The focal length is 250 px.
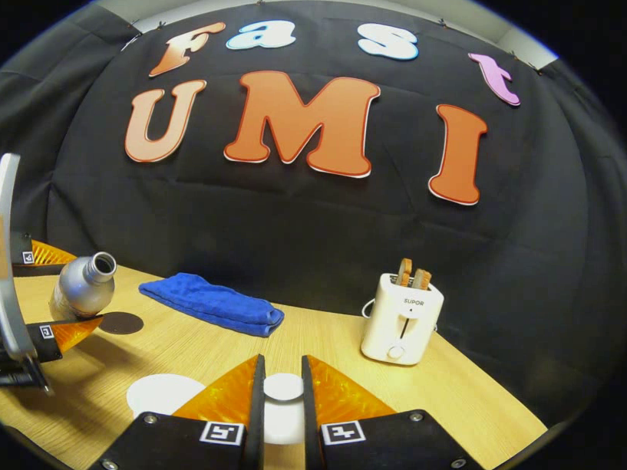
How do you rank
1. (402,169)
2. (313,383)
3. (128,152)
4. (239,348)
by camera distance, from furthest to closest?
(128,152) > (402,169) > (239,348) > (313,383)

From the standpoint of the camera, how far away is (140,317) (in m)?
0.39

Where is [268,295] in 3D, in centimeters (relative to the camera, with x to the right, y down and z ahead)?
(-12.3, 19.3, 66.2)

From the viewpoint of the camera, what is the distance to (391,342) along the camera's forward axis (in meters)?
0.39

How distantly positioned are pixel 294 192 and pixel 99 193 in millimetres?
734

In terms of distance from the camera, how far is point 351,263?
2.031 ft

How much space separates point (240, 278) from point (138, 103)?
799mm

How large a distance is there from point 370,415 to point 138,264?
849 mm

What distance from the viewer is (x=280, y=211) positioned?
0.61 m

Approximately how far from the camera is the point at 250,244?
2.083 feet

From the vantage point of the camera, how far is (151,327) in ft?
1.22

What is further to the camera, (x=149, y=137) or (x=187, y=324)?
(x=149, y=137)

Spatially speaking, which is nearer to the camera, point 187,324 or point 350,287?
point 187,324

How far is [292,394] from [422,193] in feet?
1.84

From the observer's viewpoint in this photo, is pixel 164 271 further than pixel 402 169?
Yes

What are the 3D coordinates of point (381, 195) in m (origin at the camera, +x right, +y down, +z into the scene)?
(0.163, -0.109, 0.570)

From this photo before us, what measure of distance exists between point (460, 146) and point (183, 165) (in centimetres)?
74.5

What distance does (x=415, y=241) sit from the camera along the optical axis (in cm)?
57.6

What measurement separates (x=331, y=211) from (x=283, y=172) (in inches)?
6.41

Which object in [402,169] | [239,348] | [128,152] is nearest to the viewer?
[239,348]

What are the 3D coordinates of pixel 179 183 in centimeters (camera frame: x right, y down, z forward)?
(-37.7, -17.4, 61.5)

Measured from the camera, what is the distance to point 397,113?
1.706ft

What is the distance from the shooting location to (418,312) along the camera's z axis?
367 mm
